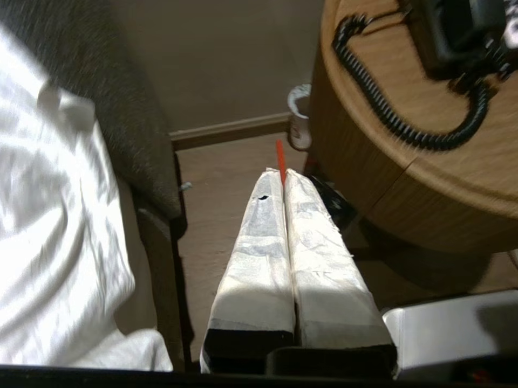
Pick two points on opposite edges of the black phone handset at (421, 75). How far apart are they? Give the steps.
True size ≈ 14.9 cm
Endpoints: (350, 75), (509, 75)
Size in pixels = 509 - 350 = 159 px
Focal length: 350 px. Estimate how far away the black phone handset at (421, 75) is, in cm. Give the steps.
Distance from the camera = focal length × true size / size in pixels = 350 × 14.9 / 159 = 32.8 cm
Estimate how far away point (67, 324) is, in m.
0.296
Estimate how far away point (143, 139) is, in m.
0.587
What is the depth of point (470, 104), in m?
0.333
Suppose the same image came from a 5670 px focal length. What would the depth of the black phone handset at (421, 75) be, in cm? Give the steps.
Distance from the camera = focal length × true size / size in pixels = 5670 × 14.9 / 159 = 531.3 cm
